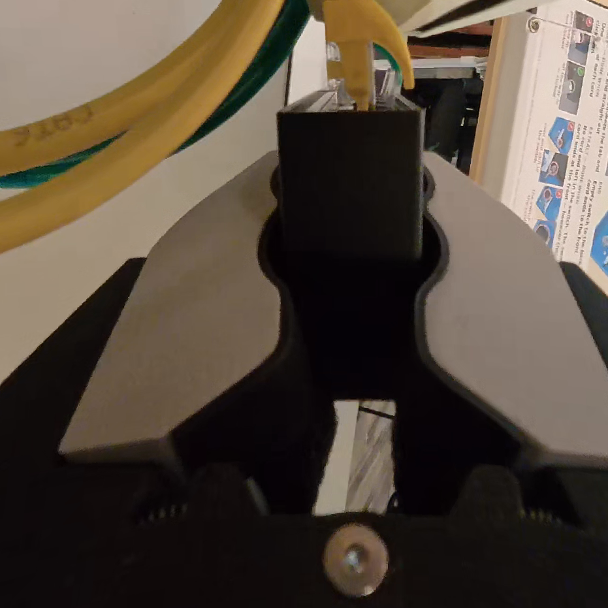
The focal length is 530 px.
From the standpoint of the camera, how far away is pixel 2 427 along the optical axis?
72 mm

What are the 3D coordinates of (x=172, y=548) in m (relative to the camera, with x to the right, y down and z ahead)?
(-0.012, 0.022, 0.057)

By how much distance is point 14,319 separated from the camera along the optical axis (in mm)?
240

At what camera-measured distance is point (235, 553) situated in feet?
0.184

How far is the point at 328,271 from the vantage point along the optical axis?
9.1 centimetres

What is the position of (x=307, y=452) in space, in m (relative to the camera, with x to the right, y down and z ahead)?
(0.002, 0.028, 0.115)

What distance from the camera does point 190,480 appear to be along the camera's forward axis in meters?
0.070

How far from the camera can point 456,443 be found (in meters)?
0.073

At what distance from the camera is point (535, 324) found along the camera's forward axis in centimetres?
7.8

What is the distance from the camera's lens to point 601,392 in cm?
7.0

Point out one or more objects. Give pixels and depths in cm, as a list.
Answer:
- black switch (350, 182): 8.3 cm
